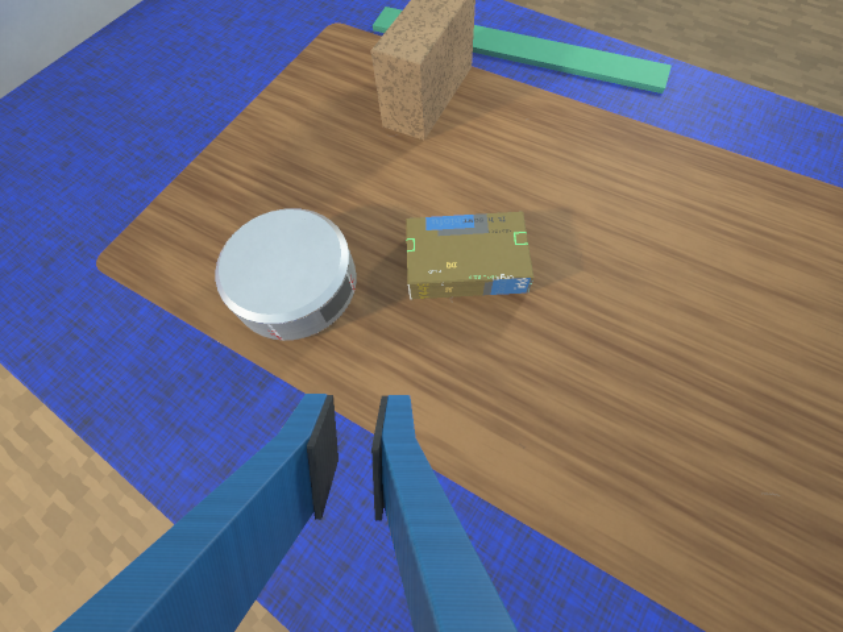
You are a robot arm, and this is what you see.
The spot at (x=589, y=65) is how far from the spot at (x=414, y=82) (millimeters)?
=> 172
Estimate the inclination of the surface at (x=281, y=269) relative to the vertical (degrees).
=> 90
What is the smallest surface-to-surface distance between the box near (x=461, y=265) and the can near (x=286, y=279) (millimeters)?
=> 36
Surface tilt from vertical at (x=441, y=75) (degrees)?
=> 0
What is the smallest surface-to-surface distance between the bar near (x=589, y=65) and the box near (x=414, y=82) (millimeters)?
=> 18
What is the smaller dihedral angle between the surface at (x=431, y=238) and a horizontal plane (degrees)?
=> 0
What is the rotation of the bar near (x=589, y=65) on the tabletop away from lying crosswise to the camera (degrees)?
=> 22
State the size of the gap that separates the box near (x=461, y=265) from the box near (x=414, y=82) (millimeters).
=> 92
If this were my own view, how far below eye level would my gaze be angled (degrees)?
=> 65
